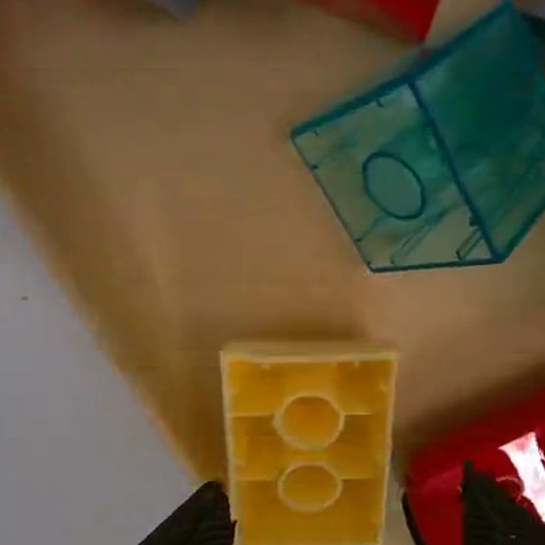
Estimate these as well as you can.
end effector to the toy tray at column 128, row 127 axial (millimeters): 38
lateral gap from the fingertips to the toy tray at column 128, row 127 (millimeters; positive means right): -42
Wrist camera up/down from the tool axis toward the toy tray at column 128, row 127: up
